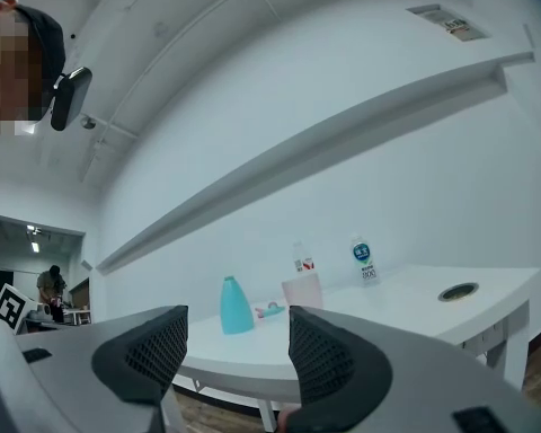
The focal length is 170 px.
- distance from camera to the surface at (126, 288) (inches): 61
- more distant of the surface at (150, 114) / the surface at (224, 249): surface at (150, 114)
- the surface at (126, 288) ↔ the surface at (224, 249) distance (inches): 67
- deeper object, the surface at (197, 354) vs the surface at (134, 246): surface at (134, 246)
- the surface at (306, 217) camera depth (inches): 35
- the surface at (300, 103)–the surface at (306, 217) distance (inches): 25
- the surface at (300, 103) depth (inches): 34
